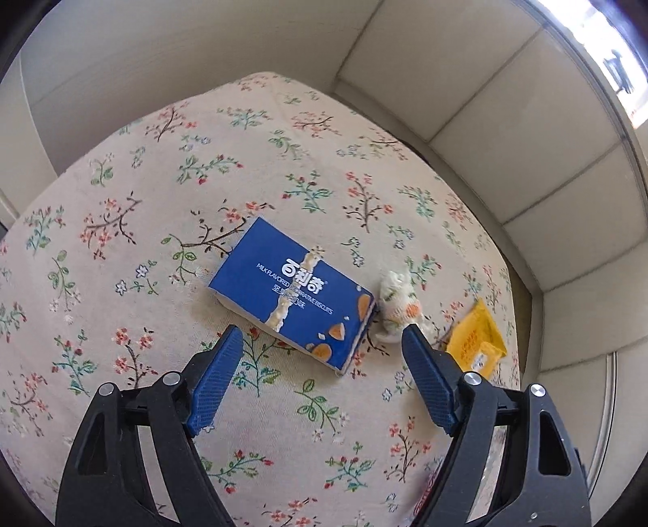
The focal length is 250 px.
Q1. Sorting detections by x ascending, would the yellow wrapper come after or before an object sitting exactly at the image centre?
A1. after

Q2. A card covers exactly one half of the image, right or left. Which half must it be if the yellow wrapper is hidden?
A2. right

